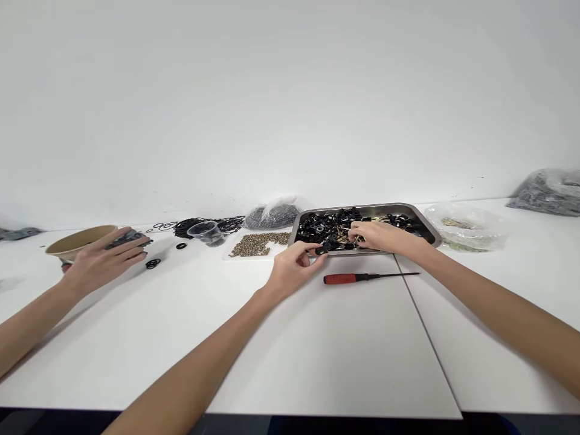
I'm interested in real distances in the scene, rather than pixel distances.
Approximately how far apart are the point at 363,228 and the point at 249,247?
29.8cm

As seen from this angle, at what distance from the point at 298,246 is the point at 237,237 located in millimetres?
287

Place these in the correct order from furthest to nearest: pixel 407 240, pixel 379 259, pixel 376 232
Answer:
pixel 379 259, pixel 376 232, pixel 407 240

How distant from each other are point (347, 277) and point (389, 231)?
0.131 meters

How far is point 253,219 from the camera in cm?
52.9

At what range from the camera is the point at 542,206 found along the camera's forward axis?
1.164ft

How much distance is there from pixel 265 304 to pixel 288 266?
78 millimetres

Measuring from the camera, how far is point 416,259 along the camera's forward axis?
266 millimetres

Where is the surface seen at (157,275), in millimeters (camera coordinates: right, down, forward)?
(-285, 169, 481)

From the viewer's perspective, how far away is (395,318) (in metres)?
0.256

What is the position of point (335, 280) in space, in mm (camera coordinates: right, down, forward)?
(82, 150, 329)

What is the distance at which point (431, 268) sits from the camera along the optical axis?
9.79 inches

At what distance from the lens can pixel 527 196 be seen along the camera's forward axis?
0.380 m

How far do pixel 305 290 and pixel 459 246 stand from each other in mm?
335

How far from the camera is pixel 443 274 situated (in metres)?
0.238

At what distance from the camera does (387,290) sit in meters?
0.299

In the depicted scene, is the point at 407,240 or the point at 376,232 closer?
the point at 407,240

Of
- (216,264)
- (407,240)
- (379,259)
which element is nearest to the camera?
(407,240)

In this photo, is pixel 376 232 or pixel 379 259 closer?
pixel 376 232

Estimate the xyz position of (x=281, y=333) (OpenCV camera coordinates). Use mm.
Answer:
(-11, 225, 283)

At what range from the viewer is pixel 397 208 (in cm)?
45.9

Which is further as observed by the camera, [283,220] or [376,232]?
[283,220]

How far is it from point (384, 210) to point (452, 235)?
213 millimetres
